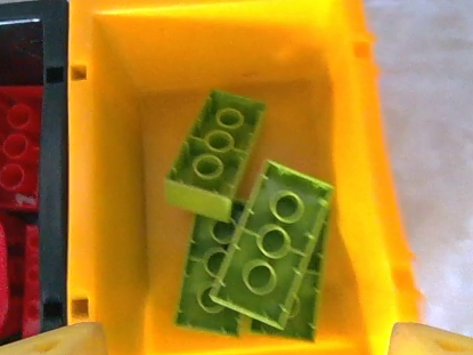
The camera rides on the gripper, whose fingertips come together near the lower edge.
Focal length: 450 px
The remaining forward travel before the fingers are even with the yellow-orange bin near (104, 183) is 9 cm.
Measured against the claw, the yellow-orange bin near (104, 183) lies left.
